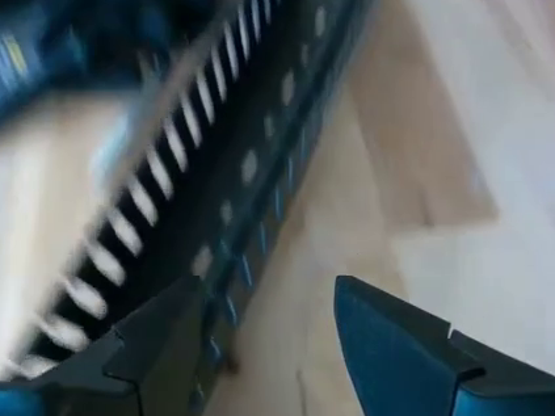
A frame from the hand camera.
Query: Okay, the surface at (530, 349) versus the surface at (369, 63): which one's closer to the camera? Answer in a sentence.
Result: When the surface at (530, 349) and the surface at (369, 63) are compared by distance to the camera, the closer is the surface at (530, 349).
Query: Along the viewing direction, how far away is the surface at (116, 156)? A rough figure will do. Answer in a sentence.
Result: Seen from the camera, the surface at (116, 156) lies at a depth of 21 centimeters.
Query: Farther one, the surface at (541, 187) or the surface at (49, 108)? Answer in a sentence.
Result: Between the surface at (49, 108) and the surface at (541, 187), the one that lies farther from the camera is the surface at (49, 108).
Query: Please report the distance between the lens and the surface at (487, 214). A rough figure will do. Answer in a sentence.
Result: The distance from the camera to the surface at (487, 214) comes out to 18 centimeters.
